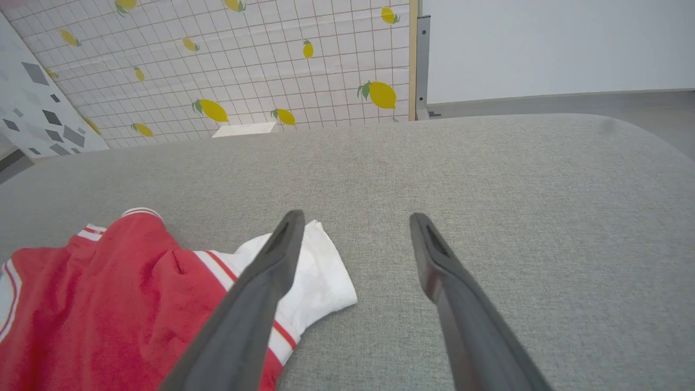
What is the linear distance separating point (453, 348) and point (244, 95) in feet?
3.122

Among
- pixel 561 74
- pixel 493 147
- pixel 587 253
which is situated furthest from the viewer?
pixel 561 74

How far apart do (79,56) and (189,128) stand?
0.390 meters

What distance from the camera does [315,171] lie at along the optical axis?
0.998ft

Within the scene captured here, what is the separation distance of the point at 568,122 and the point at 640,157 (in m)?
0.086

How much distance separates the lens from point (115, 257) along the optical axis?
0.194 meters

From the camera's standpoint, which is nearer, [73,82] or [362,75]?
[362,75]

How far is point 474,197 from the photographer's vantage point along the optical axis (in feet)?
0.793

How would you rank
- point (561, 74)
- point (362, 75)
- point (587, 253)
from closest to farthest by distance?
point (587, 253), point (362, 75), point (561, 74)

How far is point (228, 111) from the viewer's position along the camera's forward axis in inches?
35.90

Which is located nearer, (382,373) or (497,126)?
(382,373)

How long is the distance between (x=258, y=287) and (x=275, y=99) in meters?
0.887

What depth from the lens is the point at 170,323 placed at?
160 mm

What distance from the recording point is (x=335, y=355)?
0.541ft

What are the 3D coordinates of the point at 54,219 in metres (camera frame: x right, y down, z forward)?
(-0.357, 0.030, 0.308)

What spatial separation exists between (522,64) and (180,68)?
1.105m

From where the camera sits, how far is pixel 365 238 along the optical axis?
0.730ft

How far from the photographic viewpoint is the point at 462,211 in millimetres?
231

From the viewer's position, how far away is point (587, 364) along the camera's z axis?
146 mm

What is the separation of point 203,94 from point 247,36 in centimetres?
26.2

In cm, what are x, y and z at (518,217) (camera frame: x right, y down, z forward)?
(14.0, 1.9, 22.0)

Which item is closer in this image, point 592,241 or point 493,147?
point 592,241

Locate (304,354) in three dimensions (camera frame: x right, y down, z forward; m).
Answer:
(-0.028, 0.100, 0.168)
